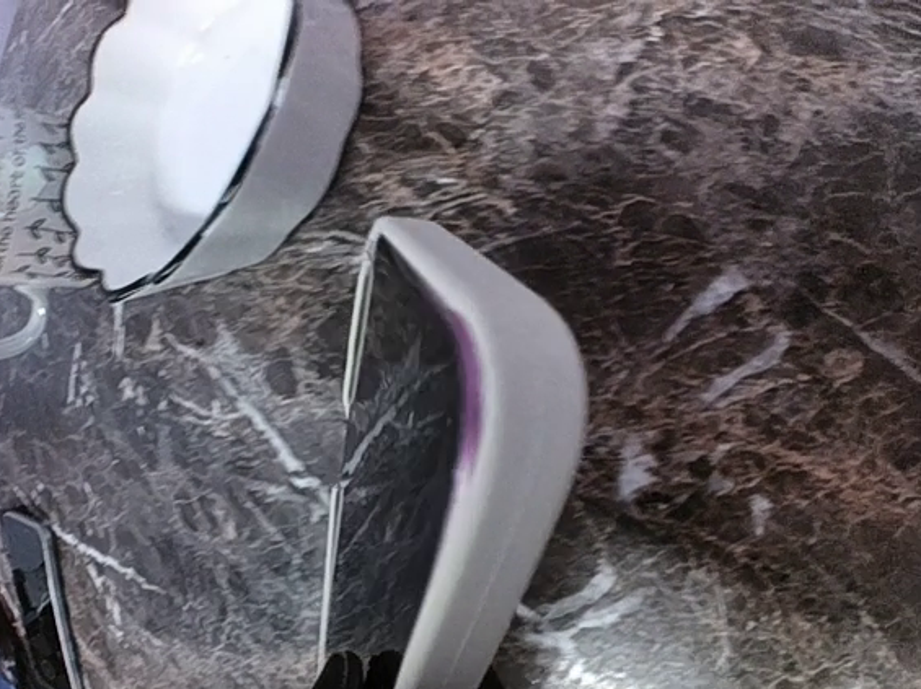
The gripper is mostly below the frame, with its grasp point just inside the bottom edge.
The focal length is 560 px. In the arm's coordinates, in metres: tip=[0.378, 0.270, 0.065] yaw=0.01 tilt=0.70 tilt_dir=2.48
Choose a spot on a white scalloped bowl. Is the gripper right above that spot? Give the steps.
White scalloped bowl: pixel (168, 121)
Spot straight below the gripper: (520, 587)
Error right in the image ≈ -0.143 m
Error up in the image ≈ 0.163 m
Image right, in the arm's axes = (cos(yaw), sin(yaw)) = (cos(0.01), sin(0.01)) = (1.000, 0.010)
Image up, in the arm's axes = (-sin(yaw), cos(yaw)) = (-0.010, 1.000)
Move = error right × image right + error up × image up = -0.143 × (1.000, 0.010) + 0.163 × (-0.010, 1.000) = (-0.145, 0.162) m
Target = tip + move = (0.378, 0.270) + (-0.145, 0.162) = (0.233, 0.432) m
Distance to move = √((-0.145)² + 0.162²) = 0.217 m
Lined up (within 0.02 m)? 0.217 ≥ 0.02, so no
